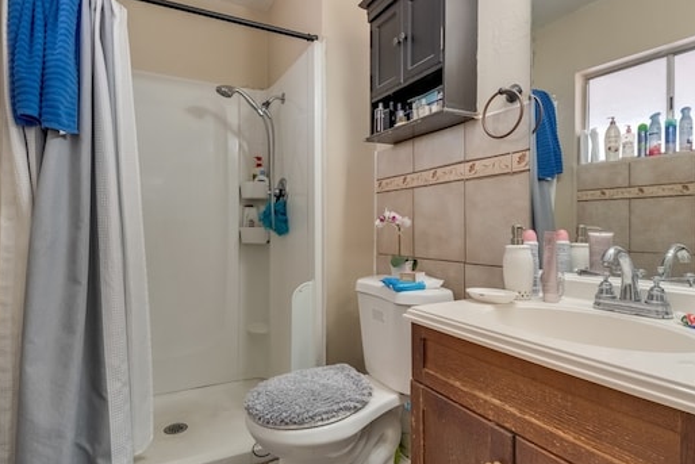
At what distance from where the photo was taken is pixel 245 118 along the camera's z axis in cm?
235

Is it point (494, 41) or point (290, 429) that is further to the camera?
point (494, 41)

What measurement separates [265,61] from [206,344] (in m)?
1.85

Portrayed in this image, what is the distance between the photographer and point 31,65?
1.14 meters

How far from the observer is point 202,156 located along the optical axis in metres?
2.25

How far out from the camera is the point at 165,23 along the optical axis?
2179 mm

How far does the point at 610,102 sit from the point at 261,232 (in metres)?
1.79

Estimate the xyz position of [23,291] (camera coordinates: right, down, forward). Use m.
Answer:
(-1.08, 0.20, 1.22)

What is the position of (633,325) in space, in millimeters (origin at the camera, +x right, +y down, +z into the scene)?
(627, 204, 879)

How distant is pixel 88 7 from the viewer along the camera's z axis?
1303mm

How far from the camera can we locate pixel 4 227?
1.19 meters

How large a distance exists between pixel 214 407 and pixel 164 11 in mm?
2278

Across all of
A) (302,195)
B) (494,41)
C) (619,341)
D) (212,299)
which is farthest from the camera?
(212,299)

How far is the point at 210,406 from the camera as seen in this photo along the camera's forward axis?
2.05 m

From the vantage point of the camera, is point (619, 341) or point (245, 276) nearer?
point (619, 341)

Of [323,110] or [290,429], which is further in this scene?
[323,110]

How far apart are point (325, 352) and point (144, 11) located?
2.15 metres

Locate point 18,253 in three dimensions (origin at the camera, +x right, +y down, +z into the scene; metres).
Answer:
(-1.10, 0.07, 1.21)

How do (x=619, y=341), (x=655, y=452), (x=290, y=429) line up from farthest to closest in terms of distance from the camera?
(x=290, y=429) > (x=619, y=341) > (x=655, y=452)

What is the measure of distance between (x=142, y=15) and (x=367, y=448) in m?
2.48

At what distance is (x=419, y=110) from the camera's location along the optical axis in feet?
4.66

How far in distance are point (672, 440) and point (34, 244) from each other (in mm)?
1618

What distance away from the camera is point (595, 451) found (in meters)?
0.64
